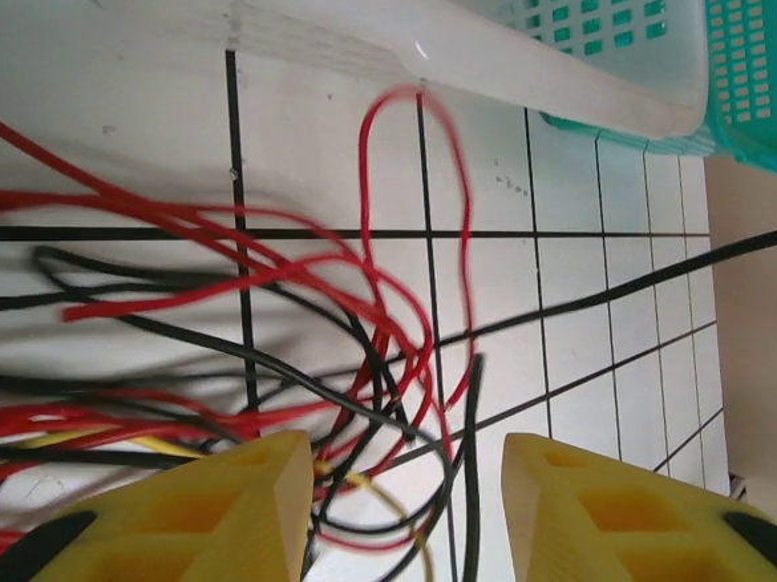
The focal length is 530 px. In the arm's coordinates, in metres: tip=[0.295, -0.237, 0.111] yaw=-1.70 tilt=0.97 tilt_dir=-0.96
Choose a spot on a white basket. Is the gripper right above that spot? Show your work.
White basket: pixel (431, 11)
Going straight down, the gripper lands at: (169, 404)
Offset right in the image ≈ -0.001 m
Offset up in the image ≈ 0.083 m
Image right, in the arm's axes = (cos(yaw), sin(yaw)) = (cos(-1.70), sin(-1.70)) = (-0.129, -0.992)
Image up, in the arm's axes = (-sin(yaw), cos(yaw)) = (0.992, -0.129)
Move = offset right × image right + offset up × image up = -0.001 × (-0.129, -0.992) + 0.083 × (0.992, -0.129) = (0.082, -0.010) m
Goal = tip + move = (0.295, -0.237) + (0.082, -0.010) = (0.377, -0.247) m
Length of the move = √(0.082² + (-0.010)²) = 0.083 m
Lined up (within 0.02 m)? 0.083 ≥ 0.02, so no
